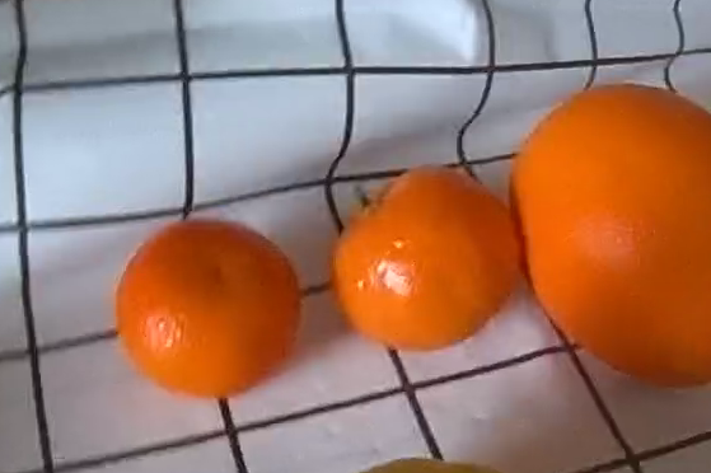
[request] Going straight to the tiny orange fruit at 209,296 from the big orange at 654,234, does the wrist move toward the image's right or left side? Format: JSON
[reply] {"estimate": "left"}
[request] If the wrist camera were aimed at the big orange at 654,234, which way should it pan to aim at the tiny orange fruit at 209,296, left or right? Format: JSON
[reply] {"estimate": "left"}
